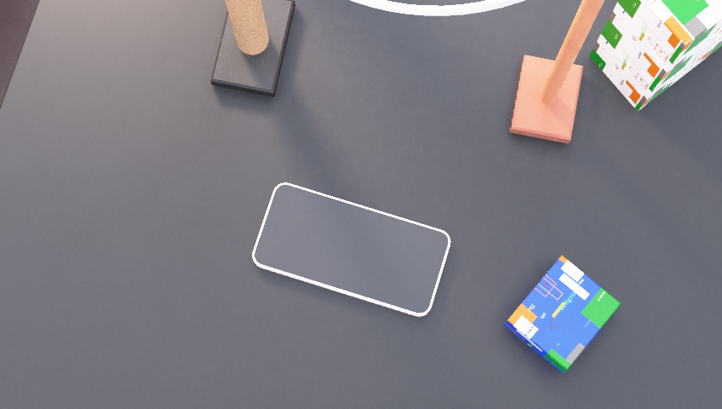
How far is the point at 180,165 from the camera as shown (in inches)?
42.12

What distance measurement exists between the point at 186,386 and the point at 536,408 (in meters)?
0.290

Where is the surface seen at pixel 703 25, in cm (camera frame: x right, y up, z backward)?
(25.5, 13.3, -92.3)

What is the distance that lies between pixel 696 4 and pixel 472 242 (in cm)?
27.2

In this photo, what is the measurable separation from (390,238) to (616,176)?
0.203 meters

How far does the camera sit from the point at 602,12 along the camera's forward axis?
110.1 cm

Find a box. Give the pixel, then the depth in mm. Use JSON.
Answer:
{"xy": [562, 314], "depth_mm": 1011}

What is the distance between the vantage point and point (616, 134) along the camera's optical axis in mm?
1076

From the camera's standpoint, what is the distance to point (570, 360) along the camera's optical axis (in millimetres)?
1003

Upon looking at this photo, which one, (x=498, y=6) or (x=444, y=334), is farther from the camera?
(x=444, y=334)

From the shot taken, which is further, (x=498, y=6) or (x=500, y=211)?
(x=500, y=211)

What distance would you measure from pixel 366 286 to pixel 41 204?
0.288 meters

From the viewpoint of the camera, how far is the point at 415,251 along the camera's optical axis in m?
1.044

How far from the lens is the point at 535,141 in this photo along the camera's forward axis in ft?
3.525

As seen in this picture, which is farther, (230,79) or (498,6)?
(230,79)

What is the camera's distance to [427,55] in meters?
1.092

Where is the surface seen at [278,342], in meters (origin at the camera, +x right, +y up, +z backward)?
(-0.069, -0.115, -1.036)

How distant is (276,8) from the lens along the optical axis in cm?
108.6
